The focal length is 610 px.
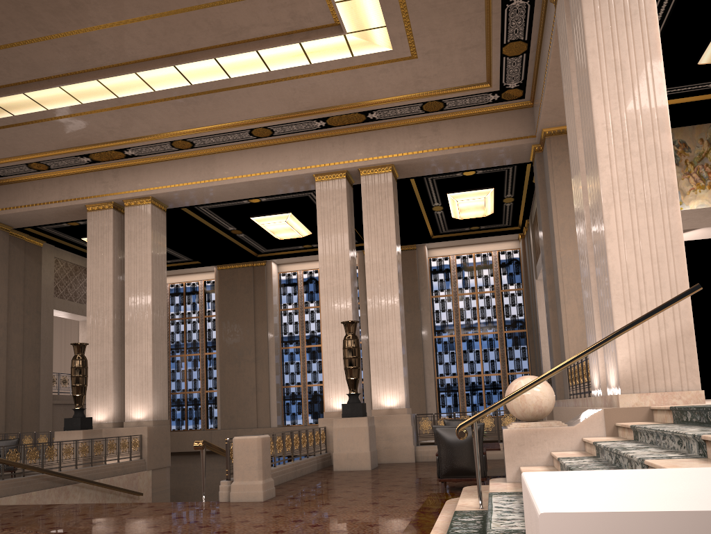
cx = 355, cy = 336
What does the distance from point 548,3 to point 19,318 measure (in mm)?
14681

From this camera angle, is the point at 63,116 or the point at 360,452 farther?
the point at 63,116

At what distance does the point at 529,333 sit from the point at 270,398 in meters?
8.64

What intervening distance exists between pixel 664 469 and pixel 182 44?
35.6ft

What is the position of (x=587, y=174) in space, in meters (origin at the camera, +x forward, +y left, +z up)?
(6.72, -2.54, 1.78)

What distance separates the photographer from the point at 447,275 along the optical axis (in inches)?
795

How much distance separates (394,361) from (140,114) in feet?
23.9

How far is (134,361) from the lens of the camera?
14.2 m

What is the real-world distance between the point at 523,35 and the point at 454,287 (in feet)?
34.0

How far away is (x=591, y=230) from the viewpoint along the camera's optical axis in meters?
6.67

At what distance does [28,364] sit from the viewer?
657 inches

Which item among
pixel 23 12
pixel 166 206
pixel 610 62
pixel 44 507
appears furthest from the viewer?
pixel 166 206

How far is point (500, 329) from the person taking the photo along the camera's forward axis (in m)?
19.6

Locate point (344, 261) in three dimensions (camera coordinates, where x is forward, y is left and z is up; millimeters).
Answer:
(13319, 249, 1642)

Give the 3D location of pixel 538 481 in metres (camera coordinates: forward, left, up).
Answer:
(1.81, -0.54, -0.43)

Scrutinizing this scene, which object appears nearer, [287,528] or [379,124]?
[287,528]

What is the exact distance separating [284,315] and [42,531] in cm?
1537

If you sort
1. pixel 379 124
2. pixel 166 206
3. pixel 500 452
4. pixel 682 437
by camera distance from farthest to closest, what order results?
pixel 166 206
pixel 379 124
pixel 500 452
pixel 682 437

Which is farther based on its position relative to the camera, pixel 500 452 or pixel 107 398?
pixel 107 398

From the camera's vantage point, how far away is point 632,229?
234 inches

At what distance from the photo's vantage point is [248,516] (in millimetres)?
6545

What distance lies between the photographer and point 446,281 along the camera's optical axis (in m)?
20.2

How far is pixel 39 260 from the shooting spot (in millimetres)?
17394
